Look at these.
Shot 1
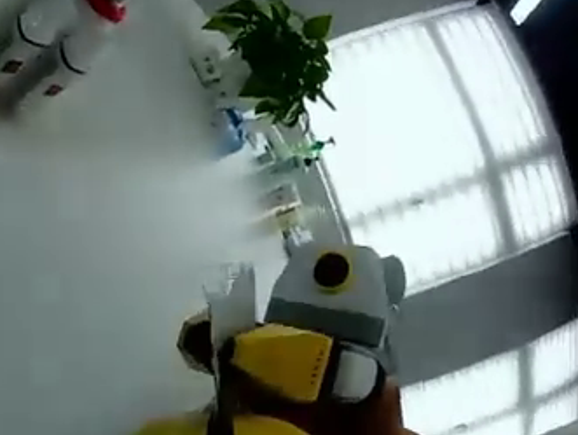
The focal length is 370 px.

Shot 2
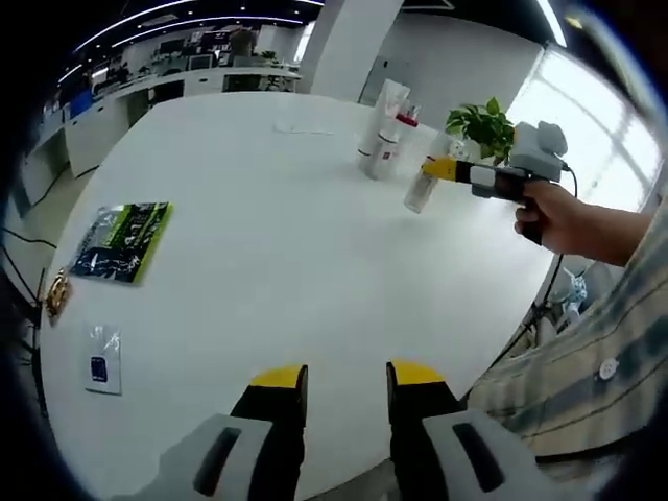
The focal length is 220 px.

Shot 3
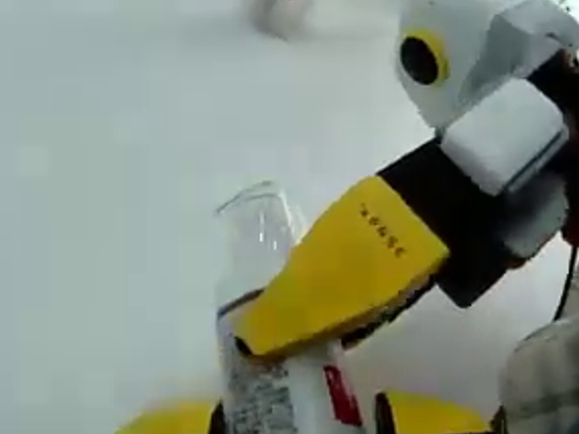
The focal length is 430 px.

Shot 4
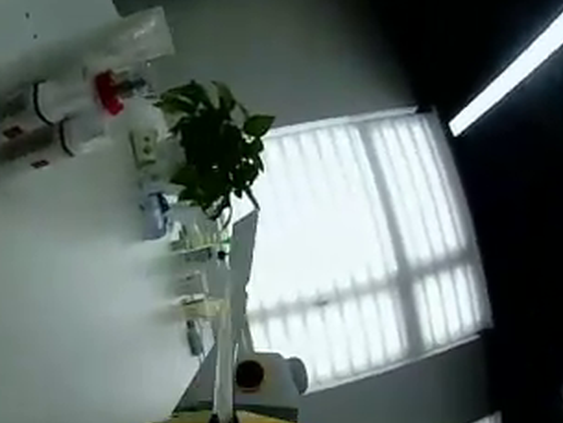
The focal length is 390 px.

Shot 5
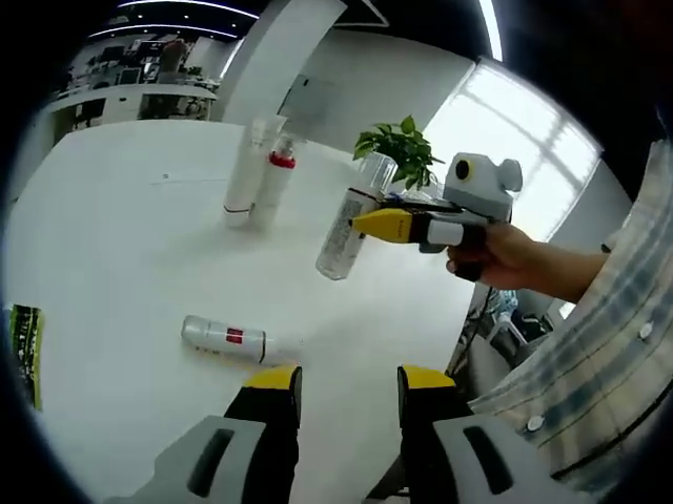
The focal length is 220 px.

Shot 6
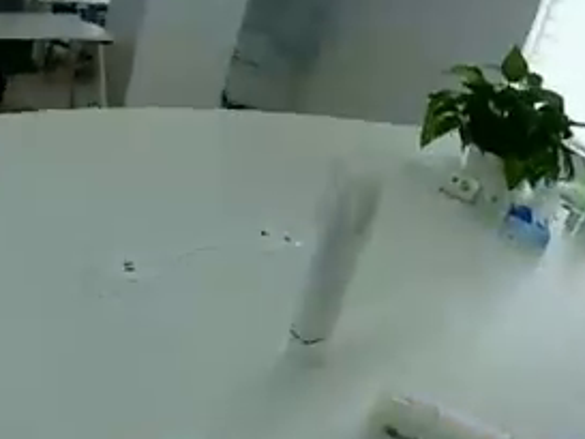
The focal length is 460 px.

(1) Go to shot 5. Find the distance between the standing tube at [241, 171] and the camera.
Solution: Approx. 258 millimetres
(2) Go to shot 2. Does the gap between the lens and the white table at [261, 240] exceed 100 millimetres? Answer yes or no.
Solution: Yes
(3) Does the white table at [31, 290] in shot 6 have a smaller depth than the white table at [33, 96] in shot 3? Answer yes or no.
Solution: No
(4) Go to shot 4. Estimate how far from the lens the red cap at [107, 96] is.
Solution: Approx. 288 millimetres
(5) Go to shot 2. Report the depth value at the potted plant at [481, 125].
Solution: Approx. 673 millimetres
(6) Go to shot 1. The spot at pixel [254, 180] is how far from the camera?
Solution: Approx. 1038 millimetres
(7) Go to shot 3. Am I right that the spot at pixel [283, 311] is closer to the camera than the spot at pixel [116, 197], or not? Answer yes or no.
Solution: Yes
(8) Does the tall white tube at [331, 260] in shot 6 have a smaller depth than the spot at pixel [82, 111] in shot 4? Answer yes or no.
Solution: No
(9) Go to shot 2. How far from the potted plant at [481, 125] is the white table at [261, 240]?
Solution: Approx. 999 millimetres
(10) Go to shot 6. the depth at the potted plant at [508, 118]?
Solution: Approx. 886 millimetres
